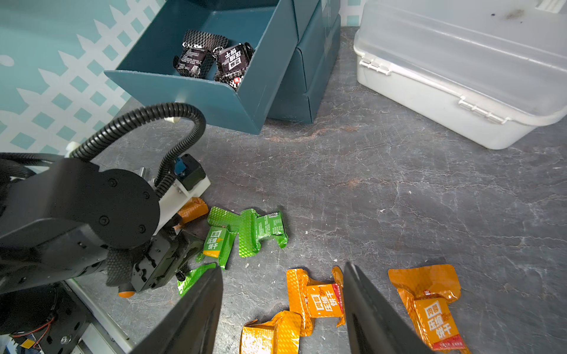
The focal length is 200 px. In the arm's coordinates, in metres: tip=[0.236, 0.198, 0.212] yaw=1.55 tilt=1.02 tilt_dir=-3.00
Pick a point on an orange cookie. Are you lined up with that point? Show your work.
Orange cookie: pixel (319, 300)
Spot straight below the gripper: (316, 292)
Offset right in the picture ≈ 0.002 m
Offset up in the picture ≈ -0.007 m
Picture right, in the arm's axes = (cos(yaw), sin(yaw)) = (cos(1.55), sin(1.55)) = (0.021, 1.000)
Picture up, in the arm's axes = (-sin(yaw), cos(yaw)) = (-1.000, 0.021)
Move = offset right · picture right + offset up · picture up = 0.002 · (0.021, 1.000) + (-0.007) · (-1.000, 0.021) = (0.007, 0.002) m
Goal = tip + move = (0.236, 0.198) + (0.007, 0.002) = (0.243, 0.200) m
Distance to move = √(0.007² + 0.002²) = 0.007 m
Lined up (within 0.02 m)? 0.007 < 0.02, so yes
